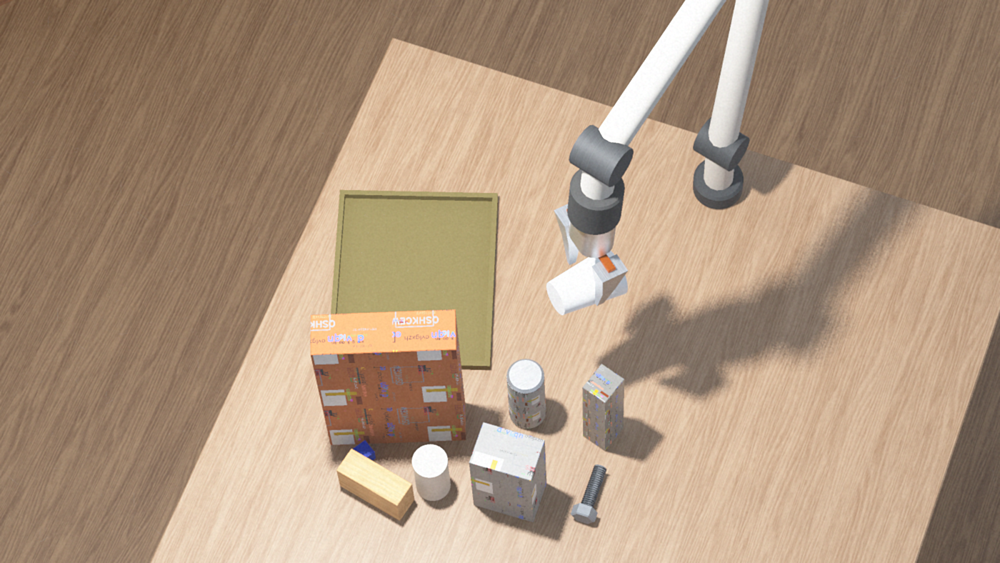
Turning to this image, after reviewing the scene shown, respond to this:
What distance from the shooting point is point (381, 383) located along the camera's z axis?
12.436 feet

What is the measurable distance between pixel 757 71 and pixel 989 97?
0.42 metres

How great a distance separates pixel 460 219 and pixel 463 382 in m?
0.27

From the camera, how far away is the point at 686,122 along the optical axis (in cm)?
504.9

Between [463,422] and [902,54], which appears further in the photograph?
[902,54]

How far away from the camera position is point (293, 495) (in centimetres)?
394.9

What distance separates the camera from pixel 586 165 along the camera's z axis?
3.52m

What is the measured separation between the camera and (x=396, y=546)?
390.9 cm

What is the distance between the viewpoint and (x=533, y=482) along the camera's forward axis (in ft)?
12.51

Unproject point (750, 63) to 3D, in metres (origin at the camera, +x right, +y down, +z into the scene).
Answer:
(0.347, -0.301, 3.838)

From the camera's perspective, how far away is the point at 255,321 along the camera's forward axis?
16.073ft

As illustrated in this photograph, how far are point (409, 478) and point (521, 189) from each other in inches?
19.33

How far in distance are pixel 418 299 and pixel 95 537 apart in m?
0.96

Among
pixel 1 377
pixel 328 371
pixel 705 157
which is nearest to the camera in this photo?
pixel 328 371

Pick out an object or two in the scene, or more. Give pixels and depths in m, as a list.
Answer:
- cylinder (431, 472): 3.861 m
- cup (578, 287): 3.774 m

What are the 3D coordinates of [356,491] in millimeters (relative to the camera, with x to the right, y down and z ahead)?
(-204, 297, 3929)

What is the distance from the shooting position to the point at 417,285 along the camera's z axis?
4087mm

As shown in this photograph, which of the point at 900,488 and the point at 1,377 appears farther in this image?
the point at 1,377
